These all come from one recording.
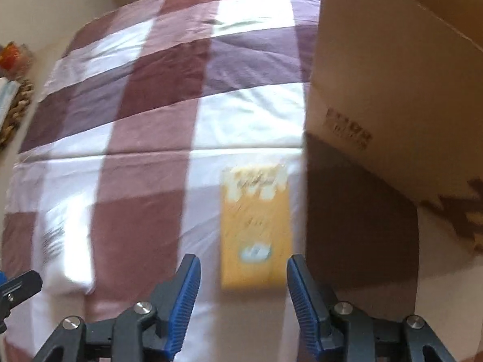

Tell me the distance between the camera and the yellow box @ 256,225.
16.0cm
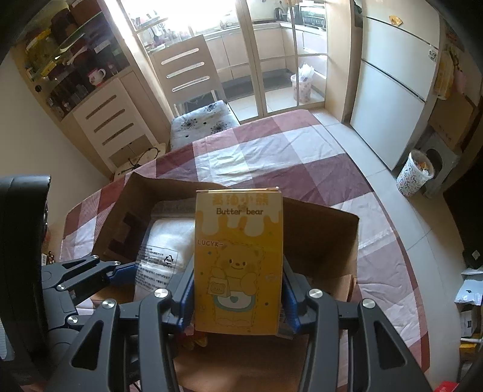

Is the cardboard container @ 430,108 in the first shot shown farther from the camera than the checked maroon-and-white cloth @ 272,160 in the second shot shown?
no
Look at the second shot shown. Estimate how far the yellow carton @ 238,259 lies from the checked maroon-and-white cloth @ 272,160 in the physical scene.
30.7cm
